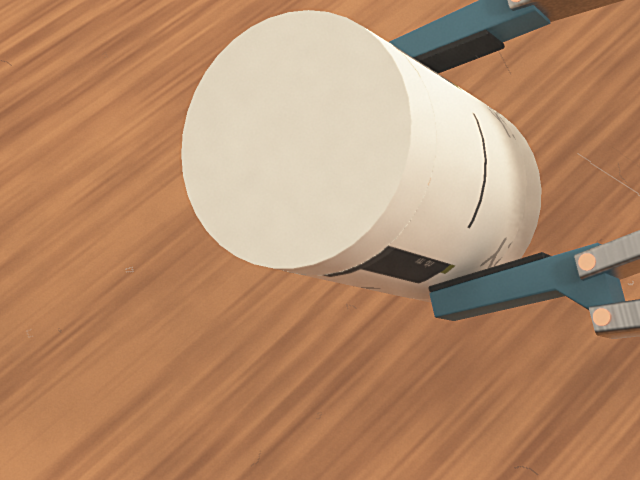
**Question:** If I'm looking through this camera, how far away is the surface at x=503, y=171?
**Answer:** About 34.6 cm.

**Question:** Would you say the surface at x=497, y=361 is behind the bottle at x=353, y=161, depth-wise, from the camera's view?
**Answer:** yes

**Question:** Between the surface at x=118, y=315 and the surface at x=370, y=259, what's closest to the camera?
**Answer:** Closer: the surface at x=370, y=259

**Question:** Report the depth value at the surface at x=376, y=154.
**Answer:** 29.4 cm from the camera.

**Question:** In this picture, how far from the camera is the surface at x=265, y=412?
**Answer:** The surface at x=265, y=412 sits about 51.2 cm away.

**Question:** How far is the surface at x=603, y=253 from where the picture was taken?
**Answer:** Around 32.6 cm.

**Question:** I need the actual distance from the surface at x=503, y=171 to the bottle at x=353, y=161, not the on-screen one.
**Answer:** I'd say 6.5 cm.

